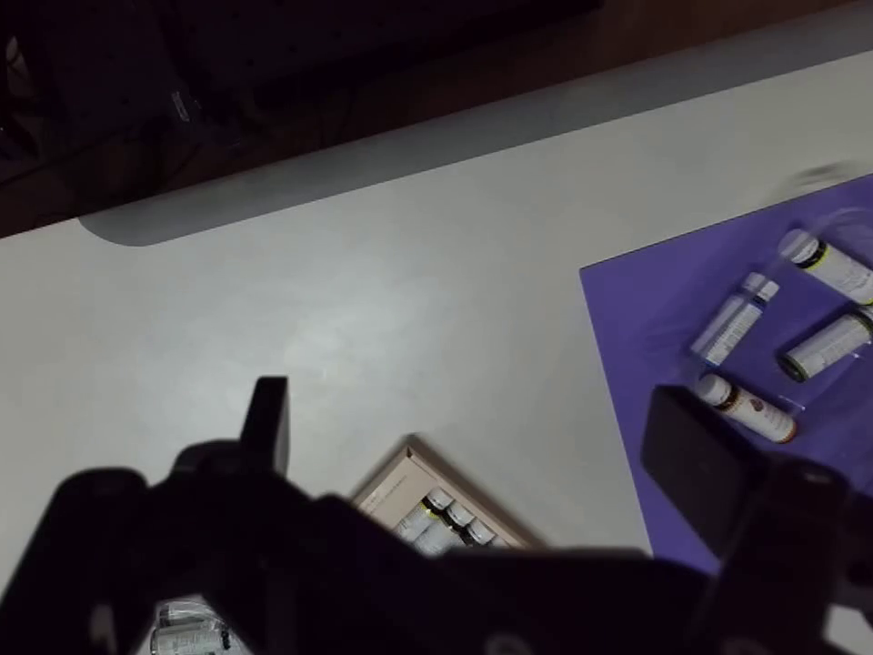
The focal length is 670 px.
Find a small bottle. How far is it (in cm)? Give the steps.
Pixel: (724, 394)
Opposite edges: (698, 381), (794, 435)
Span in the image = sqrt((794 - 698)^2 + (435 - 381)^2) = 110 px
True span ≈ 8.2 cm
Depth = focal length * true span / span in the image = 670 * 8.2 / 110 = 49.9 cm
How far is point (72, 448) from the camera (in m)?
0.572
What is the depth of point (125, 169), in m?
1.282
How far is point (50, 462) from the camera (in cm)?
57.6
